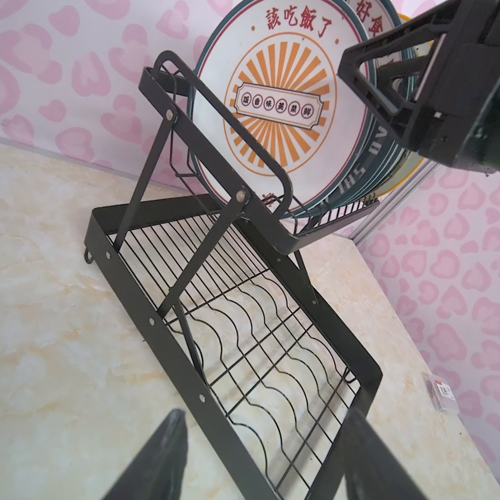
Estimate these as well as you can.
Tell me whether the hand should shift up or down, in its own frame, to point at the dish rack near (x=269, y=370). Down
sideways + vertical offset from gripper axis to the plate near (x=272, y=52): 0.013 m to the right / 0.121 m up
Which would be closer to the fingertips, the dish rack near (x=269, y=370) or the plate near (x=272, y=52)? The plate
